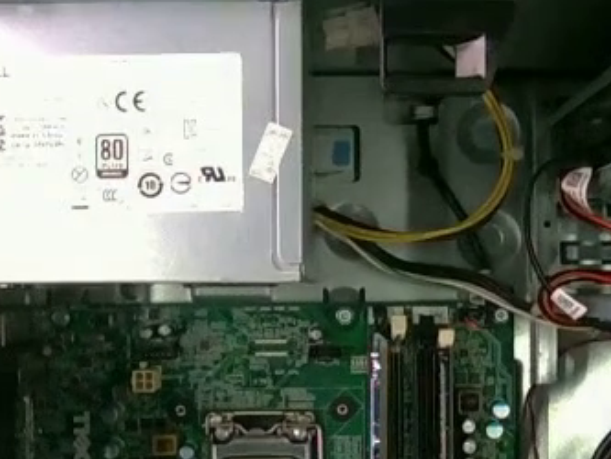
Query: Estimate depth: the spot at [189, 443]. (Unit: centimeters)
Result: 33.1 cm.
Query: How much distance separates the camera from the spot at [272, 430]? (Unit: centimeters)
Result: 32.9 cm.
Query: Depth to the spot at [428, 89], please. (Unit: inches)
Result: 8.0 in.
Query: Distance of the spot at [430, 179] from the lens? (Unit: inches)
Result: 13.7 in.
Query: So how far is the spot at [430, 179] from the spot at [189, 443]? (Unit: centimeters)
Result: 16.8 cm.
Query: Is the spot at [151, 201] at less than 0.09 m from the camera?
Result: No.
